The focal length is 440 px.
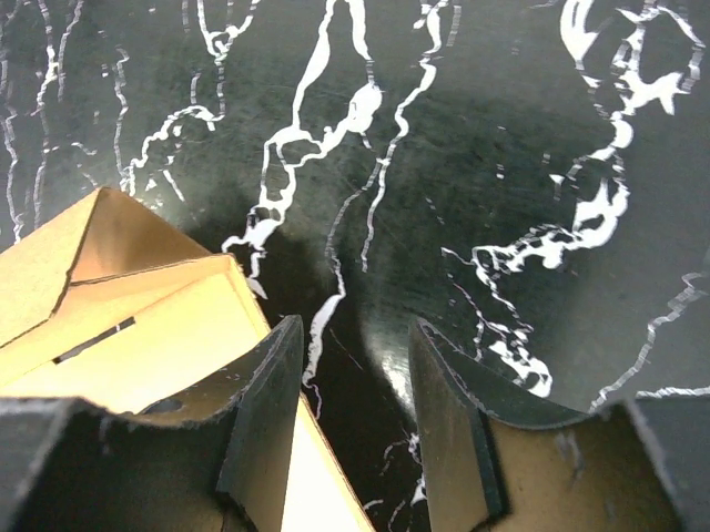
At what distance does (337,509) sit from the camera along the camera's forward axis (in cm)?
21.5

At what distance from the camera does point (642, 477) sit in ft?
0.107

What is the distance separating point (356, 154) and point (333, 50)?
45 millimetres

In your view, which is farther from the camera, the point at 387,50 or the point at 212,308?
the point at 212,308

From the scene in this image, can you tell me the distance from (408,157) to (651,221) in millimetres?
100

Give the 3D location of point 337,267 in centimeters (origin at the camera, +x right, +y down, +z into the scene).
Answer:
(-1.0, -0.1, 19.8)

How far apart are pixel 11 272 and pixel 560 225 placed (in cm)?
21.1

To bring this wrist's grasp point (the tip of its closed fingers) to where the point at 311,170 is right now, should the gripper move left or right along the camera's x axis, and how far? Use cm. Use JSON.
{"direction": "left", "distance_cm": 2.0}

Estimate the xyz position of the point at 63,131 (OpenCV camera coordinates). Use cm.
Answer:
(-14.7, -7.0, 21.4)

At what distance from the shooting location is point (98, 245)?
15.0 cm

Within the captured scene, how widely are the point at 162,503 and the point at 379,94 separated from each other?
6.69 inches

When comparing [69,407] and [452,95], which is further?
[452,95]

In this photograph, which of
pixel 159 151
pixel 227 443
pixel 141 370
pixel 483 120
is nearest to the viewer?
pixel 227 443

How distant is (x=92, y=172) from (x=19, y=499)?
22.4cm

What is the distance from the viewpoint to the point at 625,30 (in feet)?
0.533

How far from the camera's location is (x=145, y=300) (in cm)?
20.7

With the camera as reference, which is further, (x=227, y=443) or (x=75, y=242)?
(x=75, y=242)

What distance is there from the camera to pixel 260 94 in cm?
19.3

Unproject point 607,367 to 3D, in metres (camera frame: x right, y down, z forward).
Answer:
(0.105, 0.041, 0.182)

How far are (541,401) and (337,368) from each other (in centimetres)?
13.6

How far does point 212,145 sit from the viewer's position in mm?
200

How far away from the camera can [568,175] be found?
174mm

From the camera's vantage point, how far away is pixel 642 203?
170 millimetres

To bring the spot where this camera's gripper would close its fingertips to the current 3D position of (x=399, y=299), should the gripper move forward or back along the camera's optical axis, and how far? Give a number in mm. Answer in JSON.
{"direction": "forward", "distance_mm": 45}

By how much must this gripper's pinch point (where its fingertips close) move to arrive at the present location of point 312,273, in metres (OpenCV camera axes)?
(-0.020, -0.018, 0.051)

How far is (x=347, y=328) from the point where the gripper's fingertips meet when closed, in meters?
0.052

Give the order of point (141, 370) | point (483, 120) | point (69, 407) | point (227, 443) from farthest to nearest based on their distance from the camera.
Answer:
point (141, 370)
point (483, 120)
point (227, 443)
point (69, 407)
